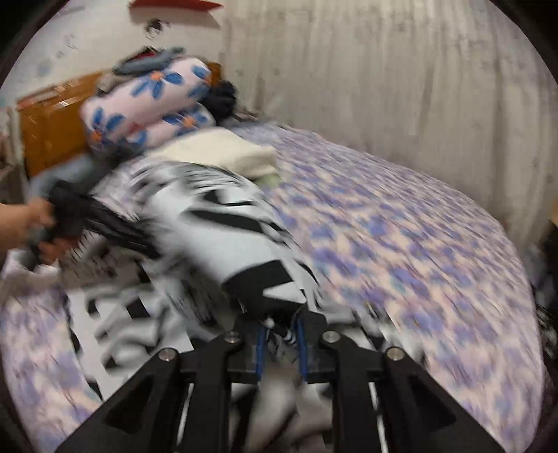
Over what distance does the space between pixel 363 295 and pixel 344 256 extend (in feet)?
0.273

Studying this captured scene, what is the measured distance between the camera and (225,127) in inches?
47.19

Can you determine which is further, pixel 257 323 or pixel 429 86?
pixel 429 86

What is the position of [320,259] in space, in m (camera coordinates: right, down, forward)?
(0.068, 0.034, 0.348)

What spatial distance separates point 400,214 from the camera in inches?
19.02

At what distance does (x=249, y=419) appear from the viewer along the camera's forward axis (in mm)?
122

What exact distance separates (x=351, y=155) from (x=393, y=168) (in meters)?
0.201

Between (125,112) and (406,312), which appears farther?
(125,112)

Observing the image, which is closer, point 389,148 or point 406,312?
point 406,312

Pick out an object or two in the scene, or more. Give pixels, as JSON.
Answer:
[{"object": "jacket", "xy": [223, 227]}]

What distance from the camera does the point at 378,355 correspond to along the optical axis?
64 mm

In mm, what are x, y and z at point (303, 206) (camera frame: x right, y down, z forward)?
(53, -72, 469)

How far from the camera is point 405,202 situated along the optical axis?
0.539 meters

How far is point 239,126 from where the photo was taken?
1195 millimetres

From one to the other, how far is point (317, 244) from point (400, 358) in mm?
321

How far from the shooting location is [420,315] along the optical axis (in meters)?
0.262

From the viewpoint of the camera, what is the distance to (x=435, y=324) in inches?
9.74

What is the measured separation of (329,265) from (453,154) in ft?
3.427
